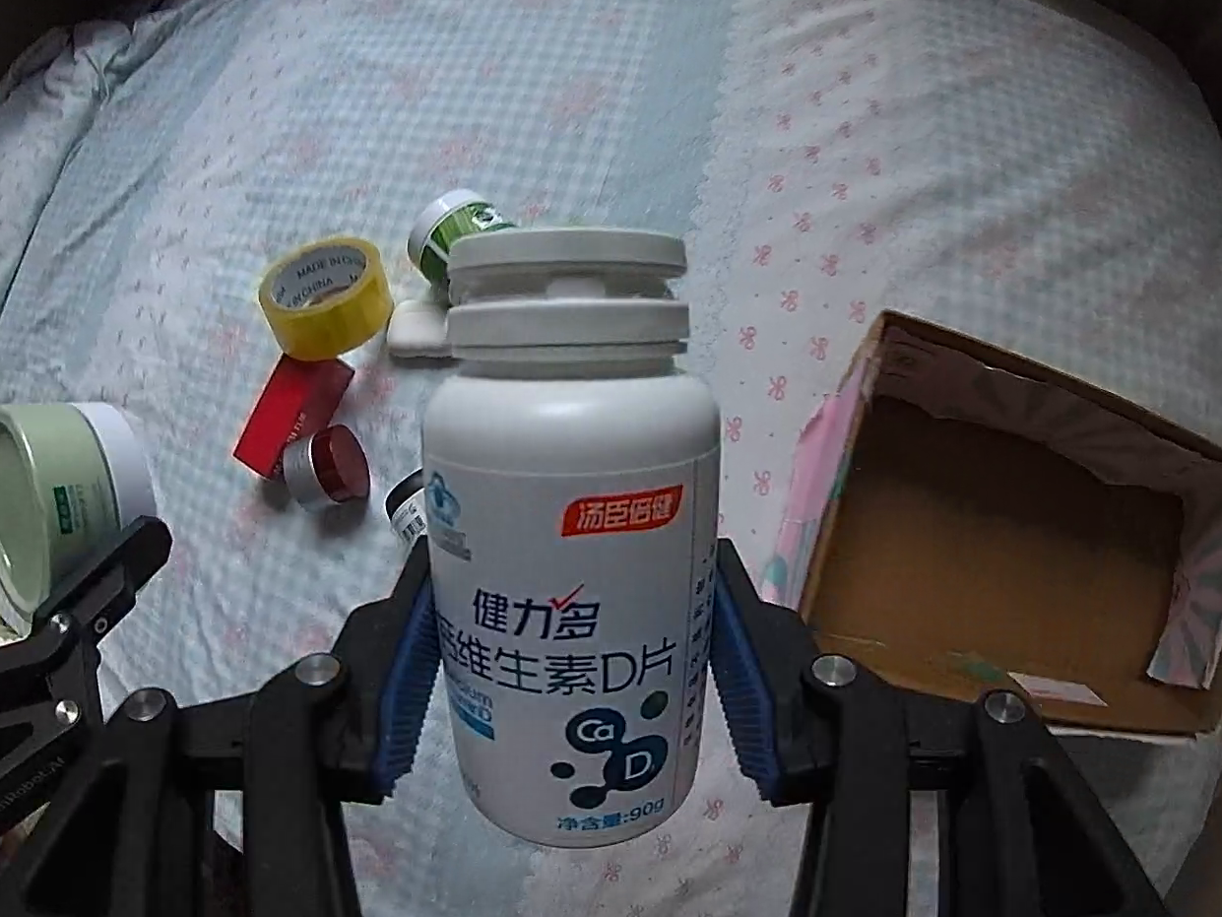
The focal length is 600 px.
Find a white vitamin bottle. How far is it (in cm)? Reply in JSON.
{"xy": [566, 444], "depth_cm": 8.1}
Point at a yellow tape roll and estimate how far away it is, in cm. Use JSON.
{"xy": [325, 298], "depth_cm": 40.8}
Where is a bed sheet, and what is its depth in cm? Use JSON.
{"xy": [856, 134], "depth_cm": 39.3}
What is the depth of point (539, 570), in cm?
8.2
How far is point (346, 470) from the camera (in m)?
0.384
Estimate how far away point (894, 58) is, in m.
0.401
